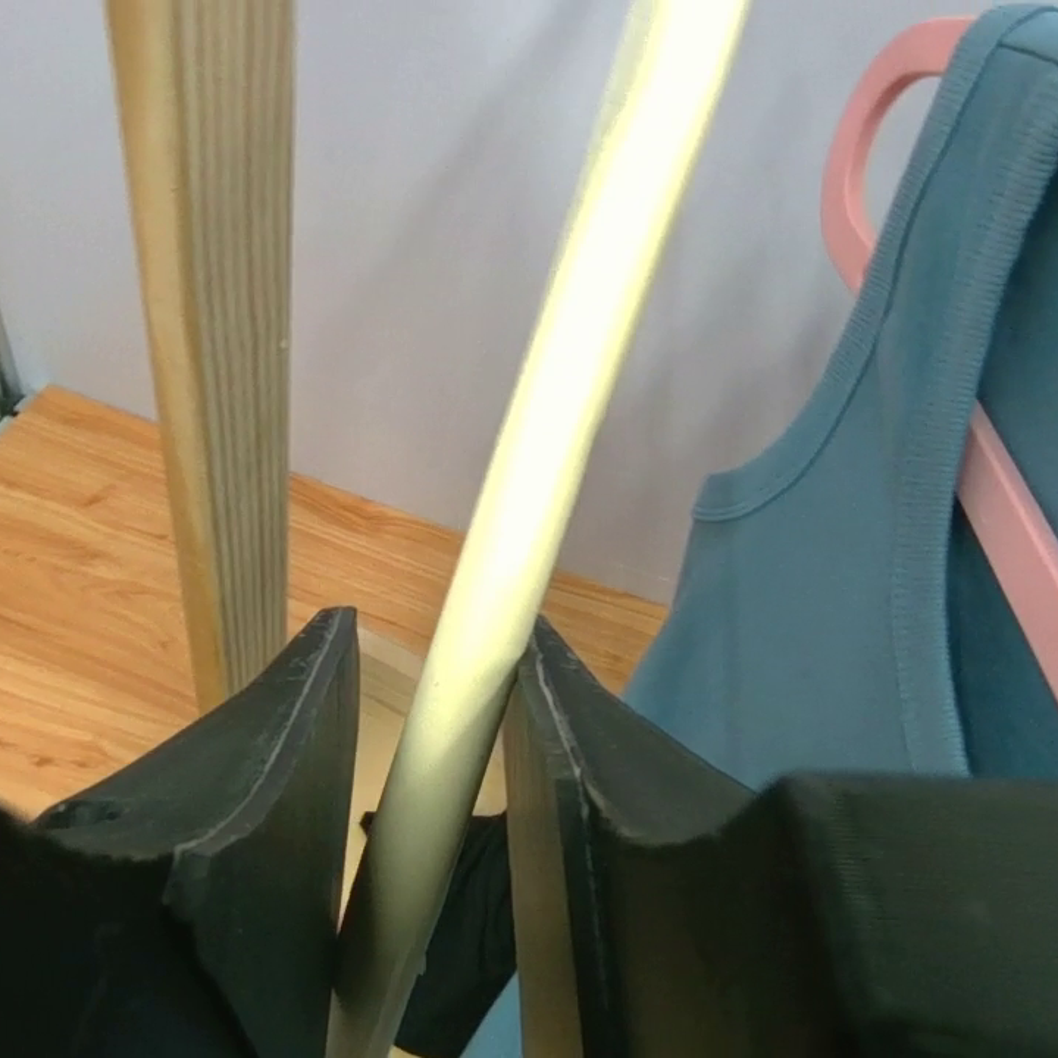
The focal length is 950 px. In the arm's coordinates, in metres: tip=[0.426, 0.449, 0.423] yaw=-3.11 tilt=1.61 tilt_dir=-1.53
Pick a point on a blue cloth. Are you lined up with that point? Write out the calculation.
Blue cloth: at (838, 659)
Spot straight below the gripper: below the image
Offset right in the image ≈ 0.136 m
Offset up in the image ≈ 0.073 m
Image right, in the arm's axes = (cos(yaw), sin(yaw)) = (cos(-3.11), sin(-3.11)) = (-1.000, -0.032)
Image up, in the arm's axes = (-sin(yaw), cos(yaw)) = (0.032, -1.000)
Move = offset right * image right + offset up * image up = 0.136 * (-1.000, -0.032) + 0.073 * (0.032, -1.000) = (-0.134, -0.077) m
Target = tip + move = (0.426, 0.449) + (-0.134, -0.077) = (0.292, 0.372) m
Distance to move = sqrt((-0.134)^2 + (-0.077)^2) = 0.155 m
Lined up (within 0.02 m)? 0.155 >= 0.02, so no
